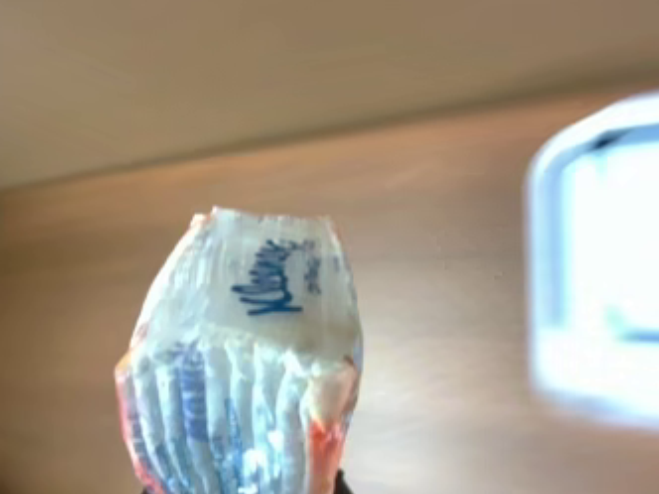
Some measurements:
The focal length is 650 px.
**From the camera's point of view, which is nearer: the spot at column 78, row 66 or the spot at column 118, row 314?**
spot at column 78, row 66

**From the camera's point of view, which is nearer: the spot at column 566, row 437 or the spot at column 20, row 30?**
spot at column 566, row 437

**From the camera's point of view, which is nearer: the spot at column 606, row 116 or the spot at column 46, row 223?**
spot at column 606, row 116

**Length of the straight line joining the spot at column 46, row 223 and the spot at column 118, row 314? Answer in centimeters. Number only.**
20.0

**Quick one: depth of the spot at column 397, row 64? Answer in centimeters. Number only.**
38.7

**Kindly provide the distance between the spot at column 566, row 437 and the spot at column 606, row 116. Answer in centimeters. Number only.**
15.4

